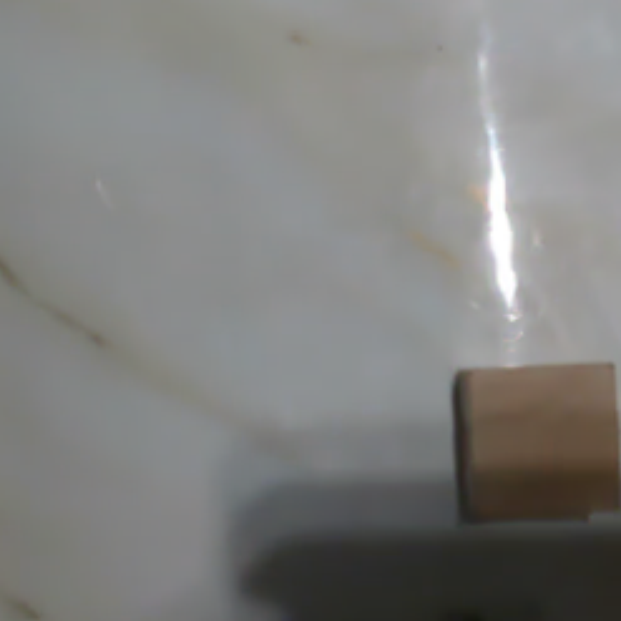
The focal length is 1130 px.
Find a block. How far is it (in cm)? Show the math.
Pixel: (539, 416)
Opposite edges: (458, 442), (619, 442)
Size in the image = 619 − 458 = 161 px
True size ≈ 3.2 cm
Depth = focal length × true size / size in the image = 1130 × 3.2 / 161 = 22.5 cm
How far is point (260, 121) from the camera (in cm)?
25.4
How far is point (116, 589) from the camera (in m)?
0.253
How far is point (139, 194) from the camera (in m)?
0.254
